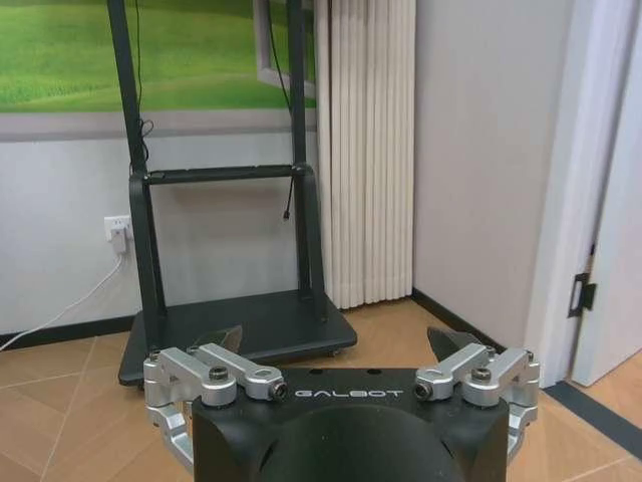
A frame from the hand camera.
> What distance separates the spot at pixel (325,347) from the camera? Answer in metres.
1.18 meters
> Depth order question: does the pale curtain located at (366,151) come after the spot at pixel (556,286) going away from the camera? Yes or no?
yes
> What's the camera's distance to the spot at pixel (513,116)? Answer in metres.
1.06 meters
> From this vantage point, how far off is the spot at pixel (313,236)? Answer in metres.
1.26 meters
